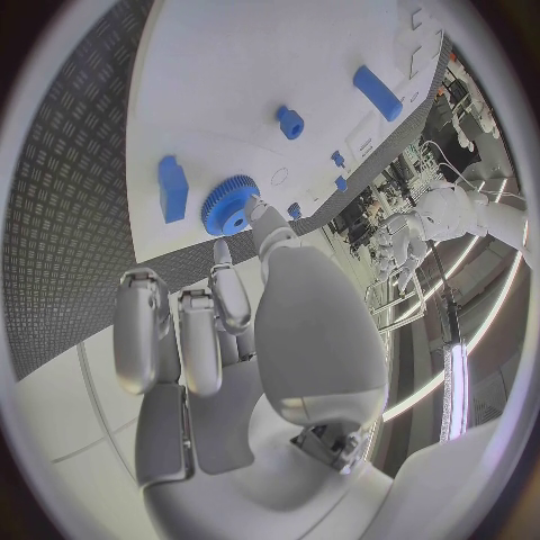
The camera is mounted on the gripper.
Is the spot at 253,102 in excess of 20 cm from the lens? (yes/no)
no
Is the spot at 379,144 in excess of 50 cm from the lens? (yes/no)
no
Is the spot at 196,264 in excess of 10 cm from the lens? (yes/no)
yes
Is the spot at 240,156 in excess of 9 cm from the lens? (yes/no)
yes
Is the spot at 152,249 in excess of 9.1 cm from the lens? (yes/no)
yes
